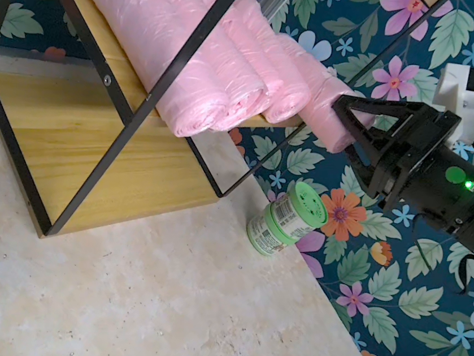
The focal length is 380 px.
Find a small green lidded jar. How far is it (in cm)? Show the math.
Position in the image: (286, 219)
Edges: (256, 249), (318, 194)
Apparent size = sqrt((318 - 256)**2 + (249 - 194)**2) = 83 px
Physical size ~ 12.1 cm
Distance from the camera = focal length * physical size / apparent size = 380 * 12.1 / 83 = 55.4 cm
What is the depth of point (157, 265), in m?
0.451
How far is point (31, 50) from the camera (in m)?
0.532
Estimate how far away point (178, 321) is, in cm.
42.8
